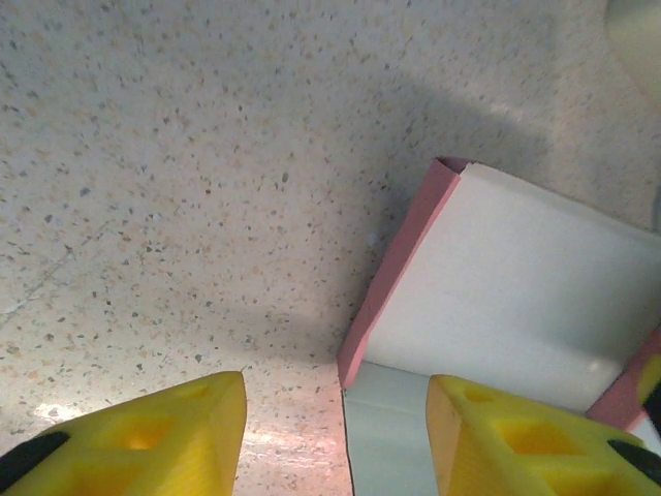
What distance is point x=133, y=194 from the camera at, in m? 0.19m
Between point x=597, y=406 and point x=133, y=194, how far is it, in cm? 32cm
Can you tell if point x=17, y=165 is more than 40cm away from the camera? No
